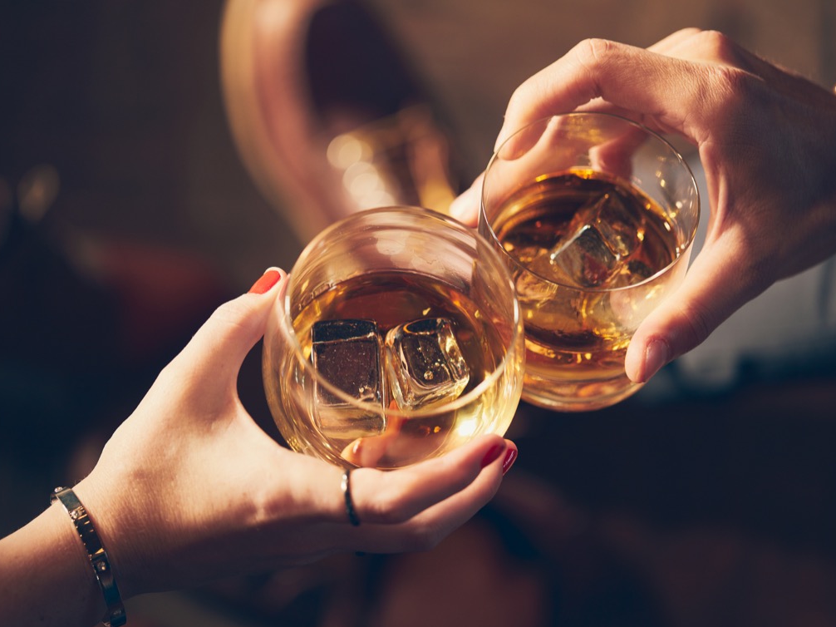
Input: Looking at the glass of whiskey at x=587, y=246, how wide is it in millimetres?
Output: Somewhere near 77 mm.
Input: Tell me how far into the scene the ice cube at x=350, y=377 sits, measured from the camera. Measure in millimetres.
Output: 338 mm.
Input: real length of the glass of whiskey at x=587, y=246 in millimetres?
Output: My estimate is 110 mm.
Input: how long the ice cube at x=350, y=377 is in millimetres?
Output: around 40 mm
